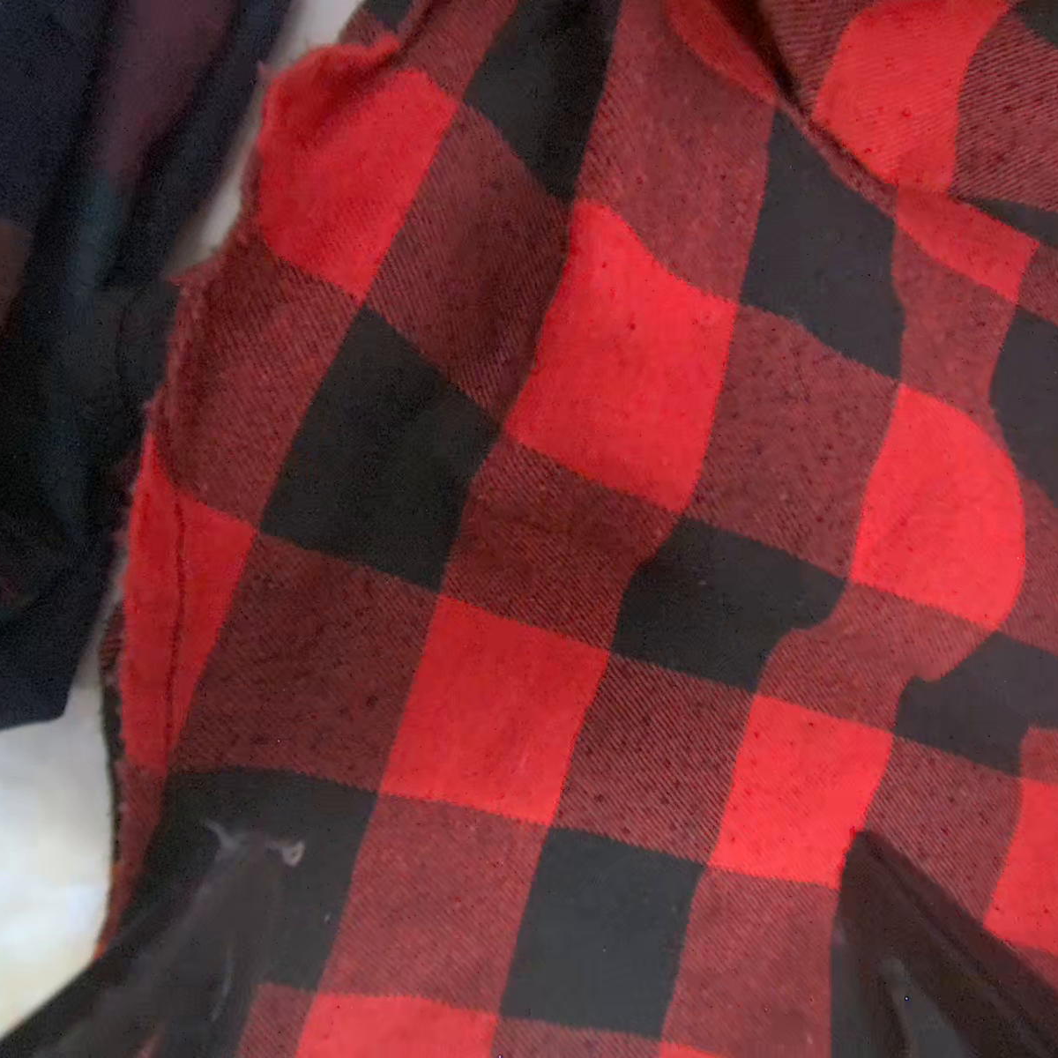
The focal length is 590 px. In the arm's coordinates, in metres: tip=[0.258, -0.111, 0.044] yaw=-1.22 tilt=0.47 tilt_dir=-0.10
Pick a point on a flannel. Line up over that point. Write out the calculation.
Flannel: pixel (782, 450)
Going straight down, the gripper lands at: (516, 784)
Error right in the image ≈ 0.051 m
Error up in the image ≈ 0.064 m
Image right, in the arm's axes = (cos(yaw), sin(yaw)) = (cos(-1.22), sin(-1.22)) = (0.344, -0.939)
Image up, in the arm's axes = (-sin(yaw), cos(yaw)) = (0.939, 0.344)
Move = error right * image right + error up * image up = 0.051 * (0.344, -0.939) + 0.064 * (0.939, 0.344) = (0.078, -0.026) m
Target = tip + move = (0.258, -0.111) + (0.078, -0.026) = (0.336, -0.137) m
Distance to move = sqrt(0.078^2 + (-0.026)^2) = 0.082 m
Lined up before moving (within 0.02 m)? 0.082 >= 0.02, so no
